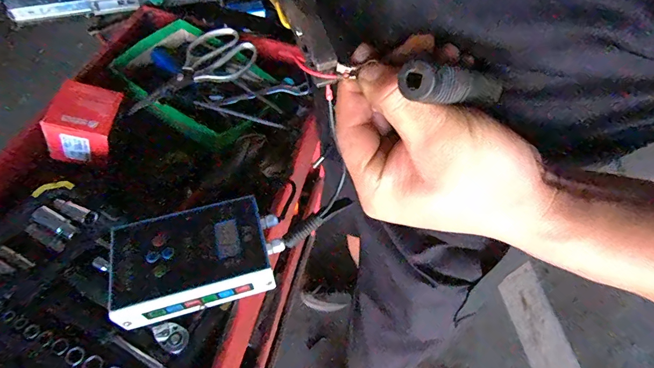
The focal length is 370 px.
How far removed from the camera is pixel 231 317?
361 millimetres

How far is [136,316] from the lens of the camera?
13.05 inches

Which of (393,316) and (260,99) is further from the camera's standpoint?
(260,99)

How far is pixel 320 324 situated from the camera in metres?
1.079

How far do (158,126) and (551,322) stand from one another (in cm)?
119.1

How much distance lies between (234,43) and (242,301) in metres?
0.397

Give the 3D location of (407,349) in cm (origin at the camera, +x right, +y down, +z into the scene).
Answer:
(10.3, 20.9, 47.1)

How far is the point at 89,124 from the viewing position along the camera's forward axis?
1.508 feet

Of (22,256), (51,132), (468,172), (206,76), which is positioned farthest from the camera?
(206,76)

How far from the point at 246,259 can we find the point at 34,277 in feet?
0.714

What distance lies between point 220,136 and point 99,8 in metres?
0.431

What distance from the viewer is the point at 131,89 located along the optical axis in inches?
20.36

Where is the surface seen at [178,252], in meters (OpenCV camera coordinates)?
(-0.143, 0.065, 0.356)

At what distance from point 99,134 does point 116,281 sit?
0.215 metres

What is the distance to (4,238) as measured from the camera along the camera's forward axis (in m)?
0.385

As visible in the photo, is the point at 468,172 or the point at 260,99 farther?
the point at 260,99

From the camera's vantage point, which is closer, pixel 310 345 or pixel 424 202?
pixel 424 202

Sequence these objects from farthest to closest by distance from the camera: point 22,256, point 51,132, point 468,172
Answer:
point 51,132 > point 22,256 > point 468,172

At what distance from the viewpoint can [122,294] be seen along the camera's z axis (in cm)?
33.1

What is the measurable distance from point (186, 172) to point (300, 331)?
70.8 centimetres

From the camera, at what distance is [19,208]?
0.403 metres

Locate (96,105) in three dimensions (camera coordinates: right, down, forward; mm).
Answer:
(-294, -101, 474)

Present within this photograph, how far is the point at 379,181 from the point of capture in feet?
0.634
